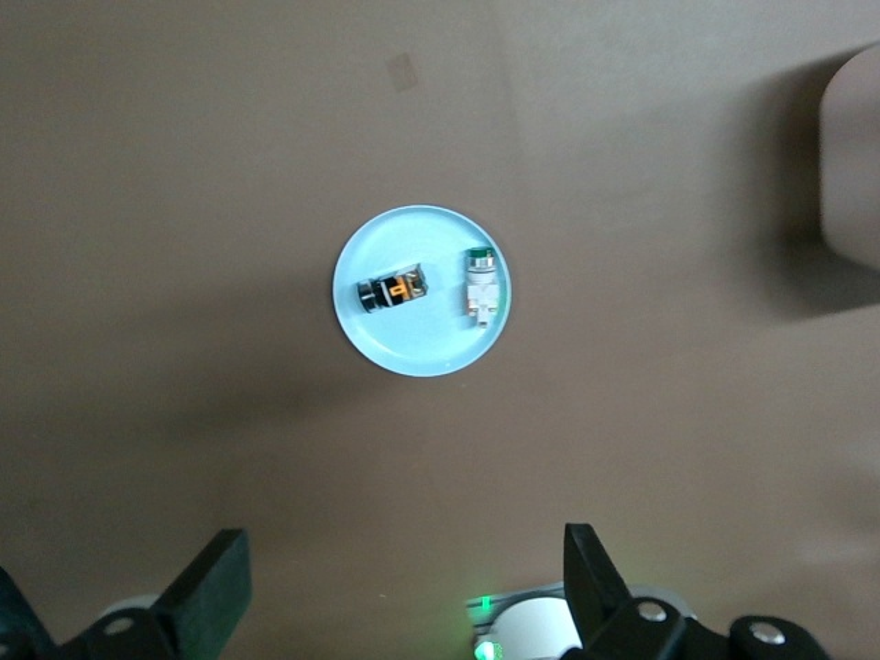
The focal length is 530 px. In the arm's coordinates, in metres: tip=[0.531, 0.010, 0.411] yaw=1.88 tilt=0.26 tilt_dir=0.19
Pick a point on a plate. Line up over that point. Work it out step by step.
Plate: at (413, 347)
Where the gripper would land: (446, 257)
Offset right in the image: about -0.040 m
Offset up in the image: about -0.101 m
Image right, in the arm's axes = (cos(yaw), sin(yaw)) = (cos(1.88), sin(1.88)) = (-0.304, 0.953)
Image up, in the arm's axes = (-sin(yaw), cos(yaw)) = (-0.953, -0.304)
Move = offset right * image right + offset up * image up = -0.040 * (-0.304, 0.953) + (-0.101) * (-0.953, -0.304) = (0.108, -0.007) m
New position = tip + move = (0.531, 0.010) + (0.108, -0.007) = (0.639, 0.003) m
Length of the move = sqrt(0.108^2 + (-0.007)^2) = 0.108 m
Lined up already (within 0.02 m)? 0.108 >= 0.02, so no
